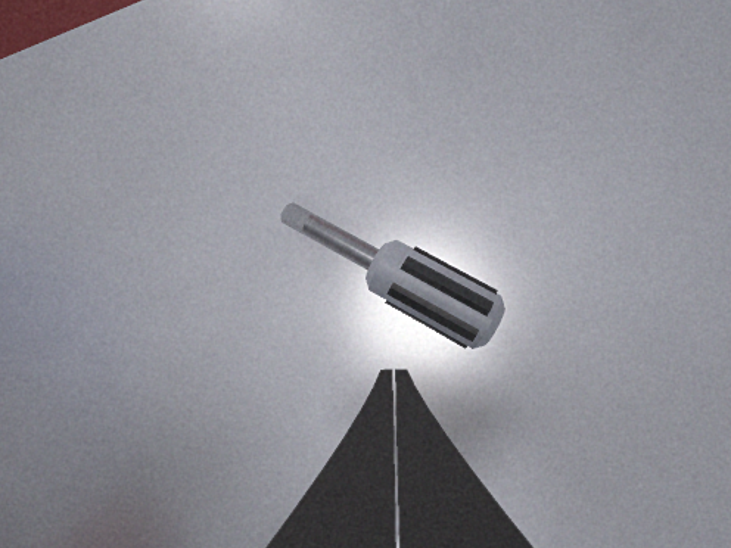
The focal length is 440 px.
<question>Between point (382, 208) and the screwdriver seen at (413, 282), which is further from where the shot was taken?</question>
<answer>point (382, 208)</answer>
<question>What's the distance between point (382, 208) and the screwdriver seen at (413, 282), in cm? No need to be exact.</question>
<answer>about 4 cm</answer>
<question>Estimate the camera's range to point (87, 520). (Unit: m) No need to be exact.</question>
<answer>about 0.18 m</answer>
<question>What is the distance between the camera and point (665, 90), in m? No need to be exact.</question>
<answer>about 0.16 m</answer>
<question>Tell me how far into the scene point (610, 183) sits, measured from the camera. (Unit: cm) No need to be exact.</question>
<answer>about 16 cm</answer>
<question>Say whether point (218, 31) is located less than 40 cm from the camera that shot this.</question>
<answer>yes</answer>
